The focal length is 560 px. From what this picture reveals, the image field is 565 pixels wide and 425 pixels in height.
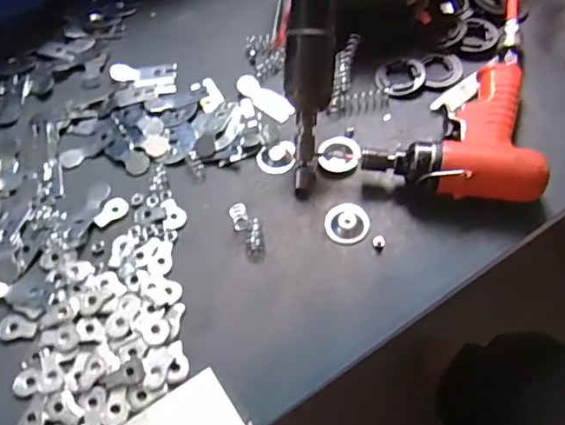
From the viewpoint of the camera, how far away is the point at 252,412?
381 mm

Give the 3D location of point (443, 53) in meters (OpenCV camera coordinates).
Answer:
(0.155, -0.153, 0.542)

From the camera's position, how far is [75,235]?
0.46 metres

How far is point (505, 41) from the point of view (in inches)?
20.51

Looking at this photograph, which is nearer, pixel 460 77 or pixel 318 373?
pixel 318 373

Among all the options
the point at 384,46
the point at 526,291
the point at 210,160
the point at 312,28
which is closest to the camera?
the point at 312,28

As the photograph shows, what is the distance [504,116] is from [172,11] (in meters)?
0.37

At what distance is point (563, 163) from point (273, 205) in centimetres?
24.6

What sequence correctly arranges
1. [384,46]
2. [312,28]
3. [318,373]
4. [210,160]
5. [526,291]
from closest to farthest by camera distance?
[318,373], [312,28], [210,160], [384,46], [526,291]

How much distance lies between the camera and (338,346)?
15.64 inches

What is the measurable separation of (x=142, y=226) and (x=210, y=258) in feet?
0.21

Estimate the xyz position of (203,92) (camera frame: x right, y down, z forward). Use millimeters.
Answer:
(-76, -115, 539)

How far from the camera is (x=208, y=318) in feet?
1.38

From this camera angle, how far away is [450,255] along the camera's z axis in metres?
0.43

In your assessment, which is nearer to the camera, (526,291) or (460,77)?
(460,77)

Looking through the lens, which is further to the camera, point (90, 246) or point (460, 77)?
point (460, 77)

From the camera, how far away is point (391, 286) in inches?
16.56

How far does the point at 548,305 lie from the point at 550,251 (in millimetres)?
110

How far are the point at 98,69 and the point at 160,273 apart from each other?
0.812 ft

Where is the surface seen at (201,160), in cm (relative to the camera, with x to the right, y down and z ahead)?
(-7.1, -4.6, 49.2)

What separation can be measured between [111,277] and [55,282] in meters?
0.04

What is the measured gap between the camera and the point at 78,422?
38.1 centimetres

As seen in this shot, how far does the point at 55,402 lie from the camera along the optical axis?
387mm
